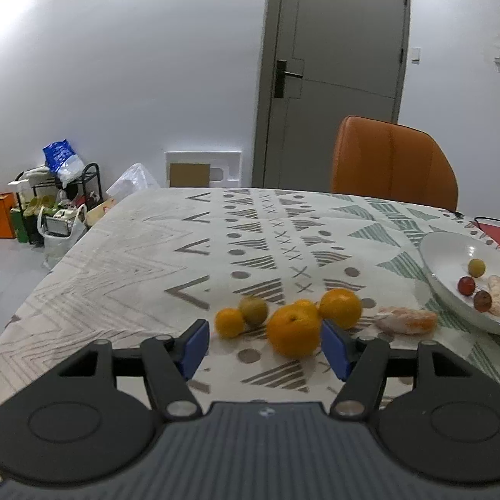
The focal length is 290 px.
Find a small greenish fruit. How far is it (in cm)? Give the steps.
Pixel: (253, 310)
Edges: (247, 296), (262, 324)
Apparent size = √((262 - 247)² + (324 - 296)²) = 32 px
True size ≈ 2.7 cm
Distance = focal length × true size / apparent size = 290 × 2.7 / 32 = 24.5 cm
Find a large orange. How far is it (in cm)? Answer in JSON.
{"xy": [295, 330], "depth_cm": 20.2}
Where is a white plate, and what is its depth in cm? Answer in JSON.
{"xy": [441, 250], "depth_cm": 34.1}
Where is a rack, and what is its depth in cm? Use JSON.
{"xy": [92, 172], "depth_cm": 151.5}
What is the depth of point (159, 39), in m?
1.188
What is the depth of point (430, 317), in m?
0.237
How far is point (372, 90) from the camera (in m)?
1.445
